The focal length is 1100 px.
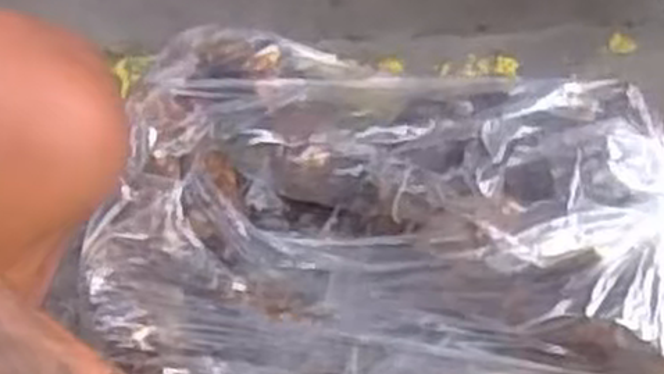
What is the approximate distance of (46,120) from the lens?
0.422 meters

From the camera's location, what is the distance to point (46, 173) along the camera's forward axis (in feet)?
1.375

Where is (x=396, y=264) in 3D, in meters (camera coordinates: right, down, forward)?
(0.044, 0.052, 0.757)

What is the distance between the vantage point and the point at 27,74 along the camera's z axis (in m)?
0.428

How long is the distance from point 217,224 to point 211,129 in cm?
6.9

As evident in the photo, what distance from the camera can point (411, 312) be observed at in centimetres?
76.7

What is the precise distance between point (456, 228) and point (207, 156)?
0.186 m

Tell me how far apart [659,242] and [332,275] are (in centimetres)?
23.0

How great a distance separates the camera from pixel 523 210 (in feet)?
2.486

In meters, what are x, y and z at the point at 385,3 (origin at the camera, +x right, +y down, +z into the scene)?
(0.061, -0.208, 1.238)

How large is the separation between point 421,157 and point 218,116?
5.99 inches

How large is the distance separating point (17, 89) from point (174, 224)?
365mm

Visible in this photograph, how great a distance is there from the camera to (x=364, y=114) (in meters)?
0.810

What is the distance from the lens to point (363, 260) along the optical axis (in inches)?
29.92

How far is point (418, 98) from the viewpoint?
83.3 cm

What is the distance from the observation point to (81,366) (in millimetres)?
379

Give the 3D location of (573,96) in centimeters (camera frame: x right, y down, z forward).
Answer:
(18.0, -6.8, 82.9)
